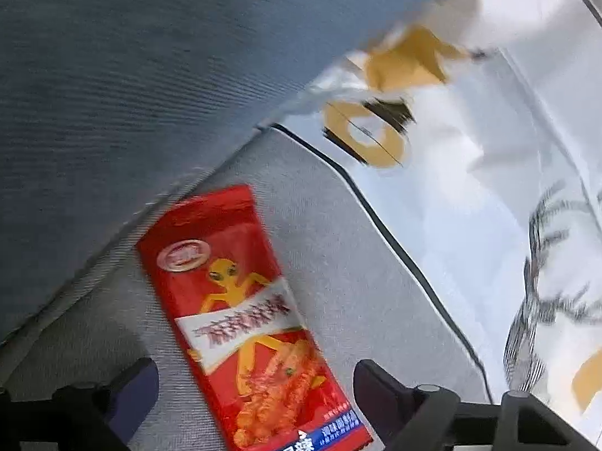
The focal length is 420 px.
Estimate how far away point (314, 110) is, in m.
0.249
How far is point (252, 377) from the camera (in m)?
0.175
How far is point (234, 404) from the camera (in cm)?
16.9
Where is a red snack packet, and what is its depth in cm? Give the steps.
Position in the image: (287, 420)
Endpoints: (190, 368), (299, 314)
Apparent size = √((299 − 190)² + (368 − 314)²) = 122 px
Physical size ≈ 5.5 cm
Distance from the camera = focal length × physical size / apparent size = 420 × 5.5 / 122 = 18.9 cm
